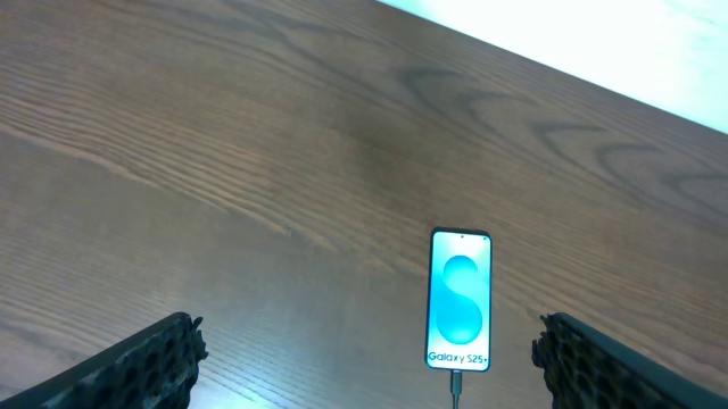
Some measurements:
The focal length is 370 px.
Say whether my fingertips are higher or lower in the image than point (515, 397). higher
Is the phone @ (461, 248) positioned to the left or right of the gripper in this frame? right
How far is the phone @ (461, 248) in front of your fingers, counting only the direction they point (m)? 0.307 metres
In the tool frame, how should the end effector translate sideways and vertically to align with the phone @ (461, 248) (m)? 0.114 metres to the right, 0.171 metres down
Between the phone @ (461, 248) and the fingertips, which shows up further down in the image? the fingertips
